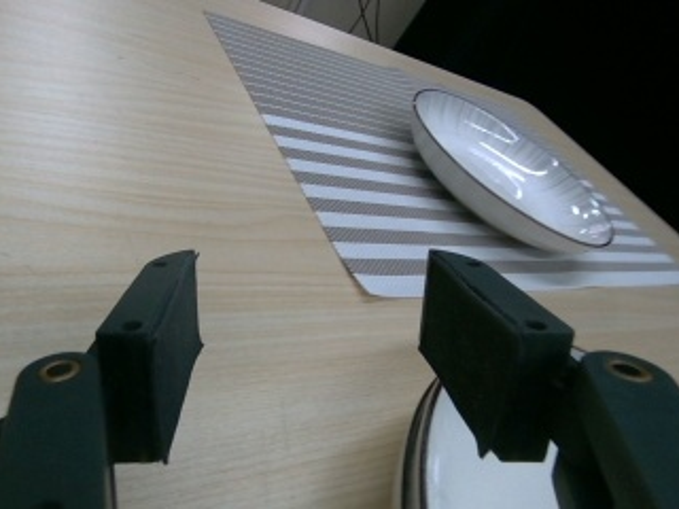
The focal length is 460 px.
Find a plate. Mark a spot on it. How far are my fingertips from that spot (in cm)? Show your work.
Where the fingertips would meet: at (315, 285), depth ≈ 11.4 cm
Plate: at (514, 185), depth ≈ 39.9 cm
Forward = object depth - fingertip depth = 39.9 - 11.4 = 28.5 cm
Right of the fingertips ≈ 19.8 cm
Down from the fingertips ≈ -6.8 cm
Straight-line distance = √(forward² + right² + down²) = √(28.5² + 19.8² + (-6.8)²) = 35.4 cm
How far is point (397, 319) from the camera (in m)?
0.220
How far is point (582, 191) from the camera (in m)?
0.389
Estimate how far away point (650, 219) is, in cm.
55.7
